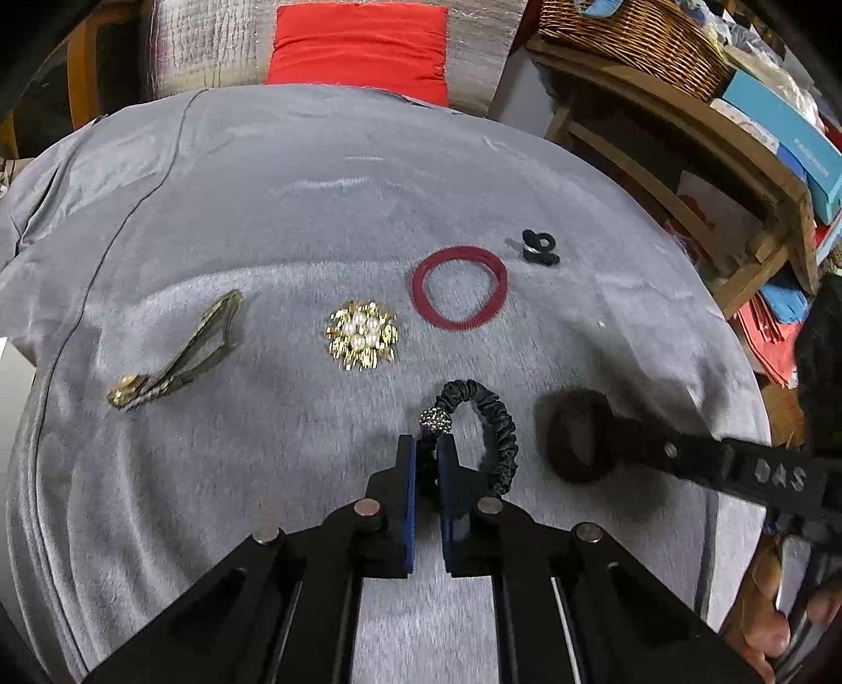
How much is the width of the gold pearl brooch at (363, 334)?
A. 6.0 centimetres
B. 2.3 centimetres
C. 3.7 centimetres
C
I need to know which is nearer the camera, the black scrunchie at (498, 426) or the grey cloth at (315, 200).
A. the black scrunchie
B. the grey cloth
A
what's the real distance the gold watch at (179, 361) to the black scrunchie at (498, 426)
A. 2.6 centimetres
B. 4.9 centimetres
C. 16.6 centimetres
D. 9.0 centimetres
C
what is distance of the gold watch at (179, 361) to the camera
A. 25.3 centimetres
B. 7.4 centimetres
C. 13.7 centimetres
C
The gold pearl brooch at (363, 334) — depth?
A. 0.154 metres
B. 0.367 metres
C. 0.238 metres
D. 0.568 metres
A
